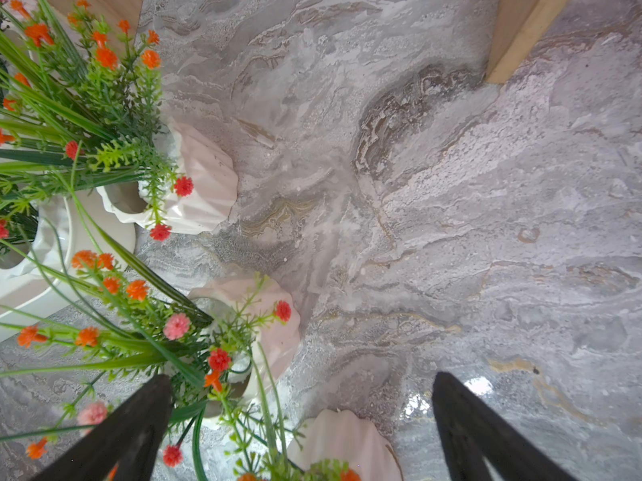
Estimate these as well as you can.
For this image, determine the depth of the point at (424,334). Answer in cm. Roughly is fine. 23 cm
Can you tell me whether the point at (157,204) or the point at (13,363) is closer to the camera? the point at (157,204)
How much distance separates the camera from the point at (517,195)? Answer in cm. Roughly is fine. 22 cm
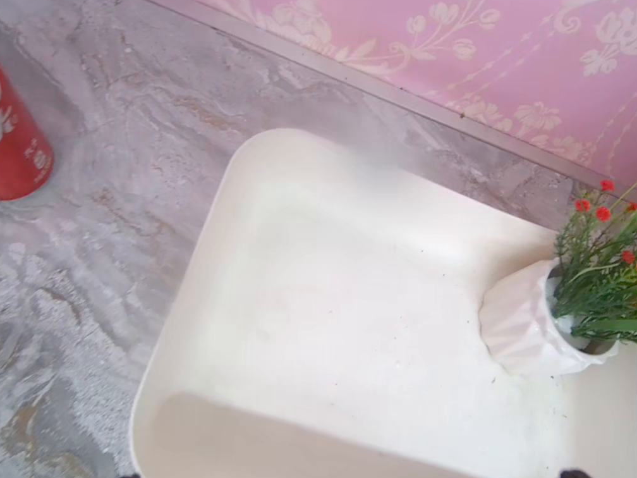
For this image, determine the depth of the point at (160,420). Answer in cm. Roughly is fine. 31 cm
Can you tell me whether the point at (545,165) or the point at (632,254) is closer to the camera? the point at (632,254)
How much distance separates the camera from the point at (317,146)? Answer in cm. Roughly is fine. 34 cm
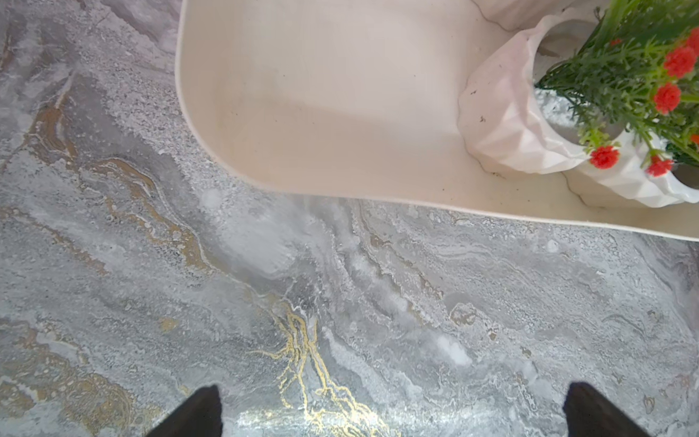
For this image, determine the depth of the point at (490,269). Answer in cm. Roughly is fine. 27 cm
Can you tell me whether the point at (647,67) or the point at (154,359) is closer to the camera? the point at (647,67)
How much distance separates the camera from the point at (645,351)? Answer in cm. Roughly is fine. 29 cm
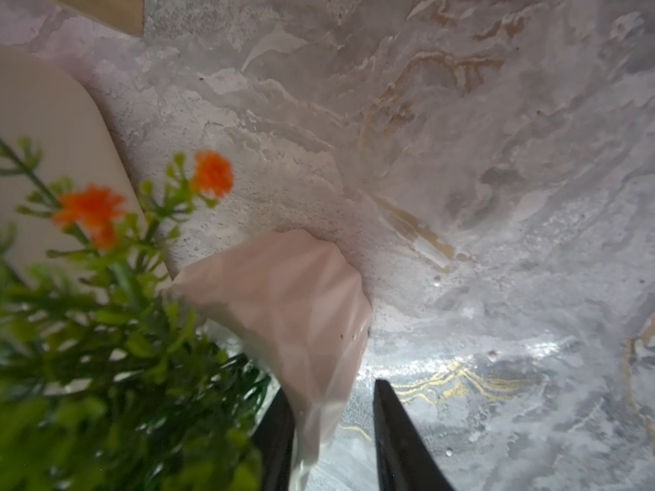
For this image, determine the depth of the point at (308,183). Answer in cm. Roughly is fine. 15 cm
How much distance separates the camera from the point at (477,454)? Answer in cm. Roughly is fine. 15 cm
